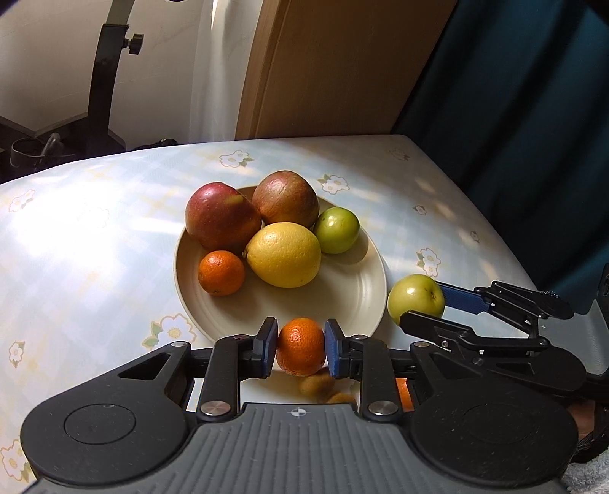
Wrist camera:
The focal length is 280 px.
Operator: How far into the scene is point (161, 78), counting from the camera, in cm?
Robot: Approx. 71.6 centimetres.
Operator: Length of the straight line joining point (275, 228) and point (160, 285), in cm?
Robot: Approx. 11.5 centimetres.
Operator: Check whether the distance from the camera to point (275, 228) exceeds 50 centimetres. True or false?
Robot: False.
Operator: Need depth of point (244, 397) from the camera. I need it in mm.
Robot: Approx. 200 millimetres.
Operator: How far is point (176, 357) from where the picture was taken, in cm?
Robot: Approx. 8.6 centimetres.
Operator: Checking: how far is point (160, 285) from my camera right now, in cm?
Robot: Approx. 23.2 centimetres.
